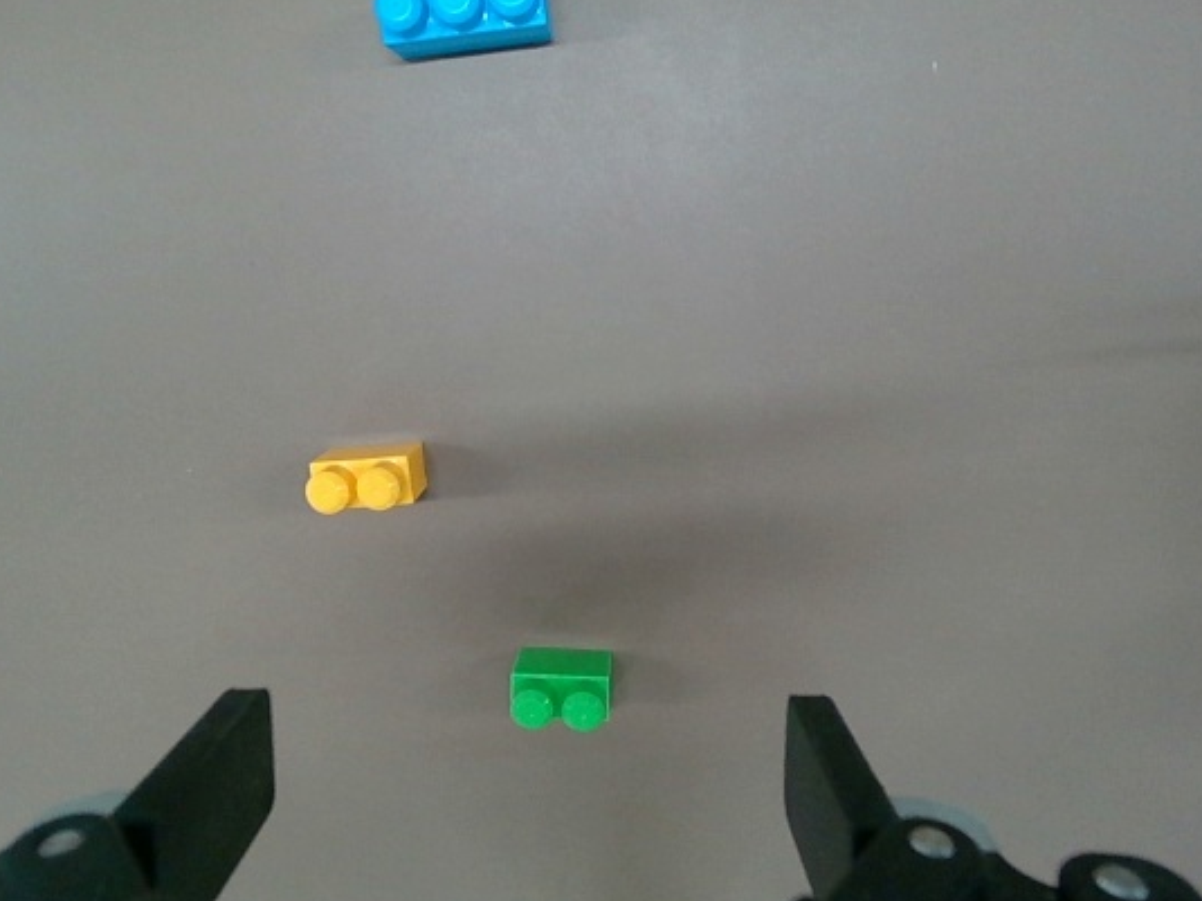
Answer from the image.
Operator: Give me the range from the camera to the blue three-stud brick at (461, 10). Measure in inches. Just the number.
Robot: 18.7
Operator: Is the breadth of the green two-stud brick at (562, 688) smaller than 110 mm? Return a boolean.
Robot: true
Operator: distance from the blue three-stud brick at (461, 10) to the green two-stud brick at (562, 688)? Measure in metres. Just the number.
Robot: 0.407
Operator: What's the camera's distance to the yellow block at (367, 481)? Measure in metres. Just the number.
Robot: 0.521
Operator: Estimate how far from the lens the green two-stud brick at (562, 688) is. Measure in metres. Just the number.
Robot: 0.547
